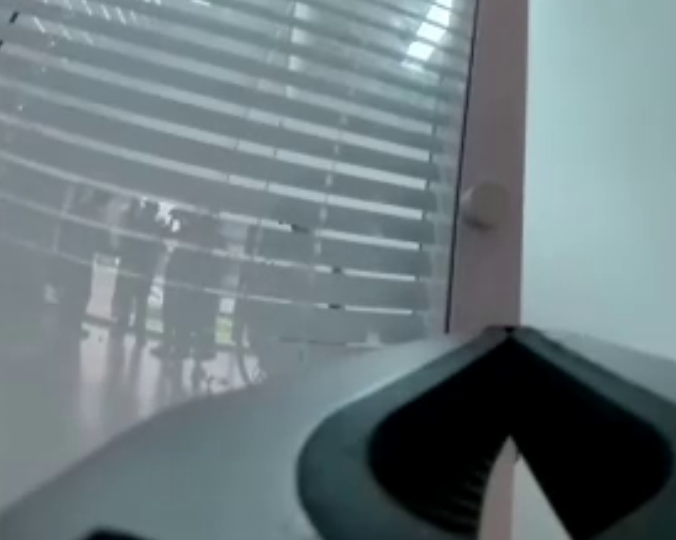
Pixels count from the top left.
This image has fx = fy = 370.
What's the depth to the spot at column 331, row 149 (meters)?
About 0.246 m.
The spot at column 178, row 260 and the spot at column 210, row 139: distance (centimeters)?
About 7.3 cm.
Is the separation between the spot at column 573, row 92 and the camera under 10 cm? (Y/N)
N.
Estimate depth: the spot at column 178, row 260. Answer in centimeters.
About 23.8 cm.
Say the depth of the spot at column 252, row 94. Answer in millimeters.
About 240 mm.
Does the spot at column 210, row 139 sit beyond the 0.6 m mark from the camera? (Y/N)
N.
